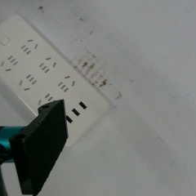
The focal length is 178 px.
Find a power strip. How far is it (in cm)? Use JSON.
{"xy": [33, 73], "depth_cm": 26.2}
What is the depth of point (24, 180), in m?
0.07
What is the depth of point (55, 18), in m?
0.31
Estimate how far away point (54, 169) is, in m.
0.26
